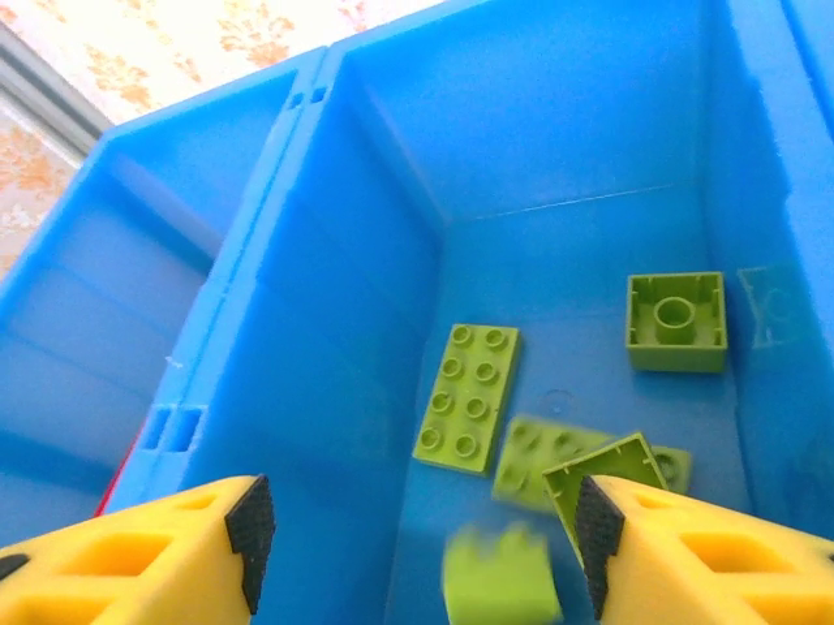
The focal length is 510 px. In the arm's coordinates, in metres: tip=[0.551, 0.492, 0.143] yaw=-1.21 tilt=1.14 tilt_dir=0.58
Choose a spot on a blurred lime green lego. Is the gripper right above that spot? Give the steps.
Blurred lime green lego: pixel (502, 583)
Where the gripper would land: (535, 568)
Error right in the image ~ -0.010 m
Error up in the image ~ -0.004 m
Image right, in the arm's axes = (cos(yaw), sin(yaw)) = (cos(-1.21), sin(-1.21)) = (0.353, -0.936)
Image up, in the arm's axes = (-sin(yaw), cos(yaw)) = (0.936, 0.353)
Move = error right * image right + error up * image up = -0.010 * (0.353, -0.936) + (-0.004) * (0.936, 0.353) = (-0.007, 0.008) m
Target = tip + move = (0.551, 0.492) + (-0.007, 0.008) = (0.544, 0.500) m
Distance to move = sqrt((-0.007)**2 + 0.008**2) = 0.011 m
Lined up (within 0.02 m)? 0.011 < 0.02, so yes
